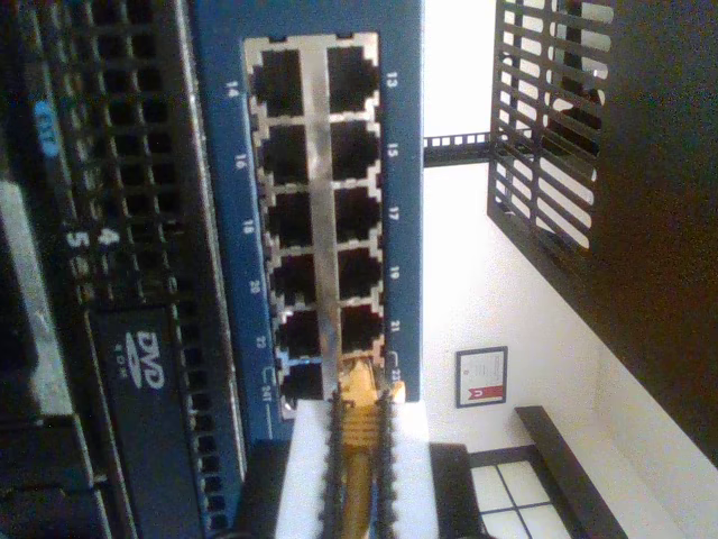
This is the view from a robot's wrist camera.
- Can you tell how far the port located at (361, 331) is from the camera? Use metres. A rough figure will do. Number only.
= 0.16
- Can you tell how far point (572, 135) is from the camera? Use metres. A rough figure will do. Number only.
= 0.45
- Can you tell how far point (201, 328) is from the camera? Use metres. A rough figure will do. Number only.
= 0.14
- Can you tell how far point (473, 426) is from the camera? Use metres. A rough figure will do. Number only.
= 4.43
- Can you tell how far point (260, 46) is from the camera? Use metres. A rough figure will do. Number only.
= 0.13
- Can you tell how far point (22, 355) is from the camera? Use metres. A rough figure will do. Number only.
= 0.13
